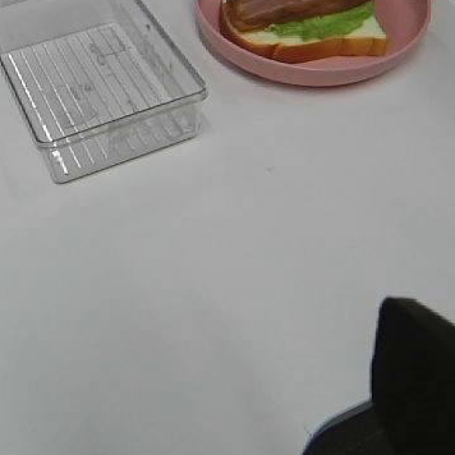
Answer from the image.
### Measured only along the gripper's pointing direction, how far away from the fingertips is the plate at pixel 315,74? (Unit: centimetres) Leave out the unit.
40.8

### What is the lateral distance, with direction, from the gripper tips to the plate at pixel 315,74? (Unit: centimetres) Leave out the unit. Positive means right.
13.3

